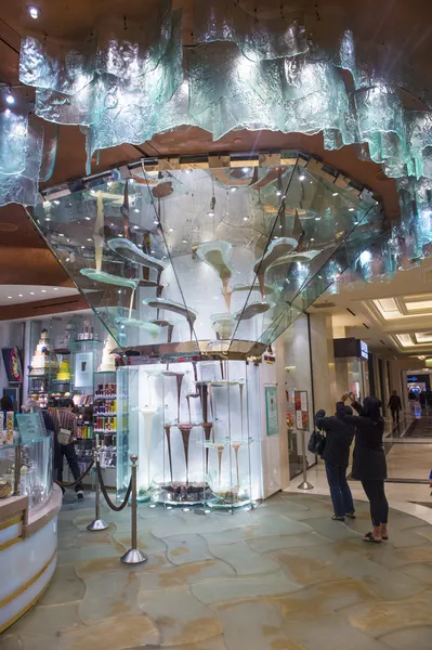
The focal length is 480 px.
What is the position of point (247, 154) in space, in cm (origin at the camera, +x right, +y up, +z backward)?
(25, 135, -381)

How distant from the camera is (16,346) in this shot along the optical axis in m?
10.8

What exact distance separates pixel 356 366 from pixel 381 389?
480 inches

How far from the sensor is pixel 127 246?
17.6ft

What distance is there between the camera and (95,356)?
9.25 metres

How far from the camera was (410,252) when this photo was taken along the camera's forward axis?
5383 millimetres

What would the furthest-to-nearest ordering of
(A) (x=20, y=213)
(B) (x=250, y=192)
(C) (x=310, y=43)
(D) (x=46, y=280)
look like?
1. (D) (x=46, y=280)
2. (A) (x=20, y=213)
3. (B) (x=250, y=192)
4. (C) (x=310, y=43)

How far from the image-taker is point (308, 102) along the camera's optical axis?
9.12ft

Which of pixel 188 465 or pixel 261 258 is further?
pixel 188 465

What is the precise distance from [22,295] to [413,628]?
8.36 metres

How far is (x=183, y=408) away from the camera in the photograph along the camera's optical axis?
735 centimetres

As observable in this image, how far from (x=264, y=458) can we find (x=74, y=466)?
3.23 m

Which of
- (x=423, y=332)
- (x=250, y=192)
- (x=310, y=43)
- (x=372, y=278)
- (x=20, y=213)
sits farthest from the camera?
(x=423, y=332)

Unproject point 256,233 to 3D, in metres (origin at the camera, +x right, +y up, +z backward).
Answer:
(0.42, 0.97, -5.08)

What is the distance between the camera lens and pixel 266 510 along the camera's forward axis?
649 cm

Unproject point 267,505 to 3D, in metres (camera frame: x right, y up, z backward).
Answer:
(0.73, -2.54, -6.79)

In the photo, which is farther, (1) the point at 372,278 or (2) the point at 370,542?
(1) the point at 372,278

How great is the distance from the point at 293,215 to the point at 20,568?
3.83 meters

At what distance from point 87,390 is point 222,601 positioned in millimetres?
6474

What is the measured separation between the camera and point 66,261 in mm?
5637

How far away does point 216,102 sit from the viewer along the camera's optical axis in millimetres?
2736

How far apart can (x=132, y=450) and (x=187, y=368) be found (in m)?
1.58
